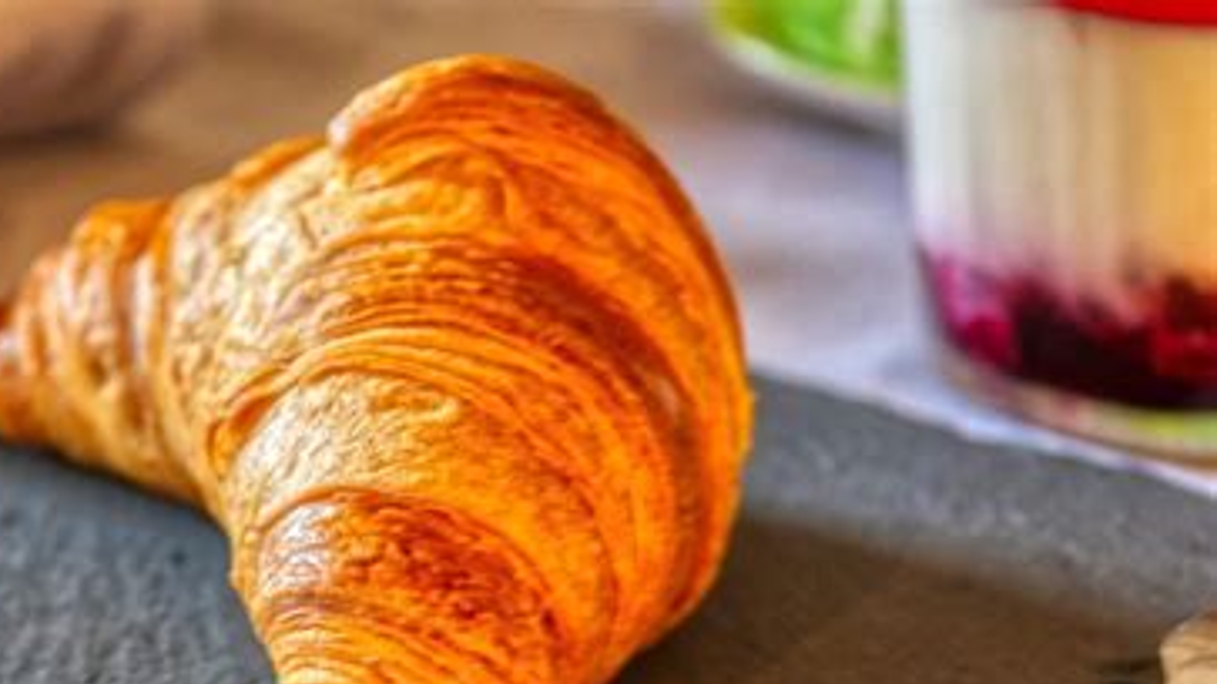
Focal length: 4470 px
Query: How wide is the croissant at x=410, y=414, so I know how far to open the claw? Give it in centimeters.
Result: It measures about 9.1 centimeters.
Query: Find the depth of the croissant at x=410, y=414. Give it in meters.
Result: The depth is 0.640 meters.
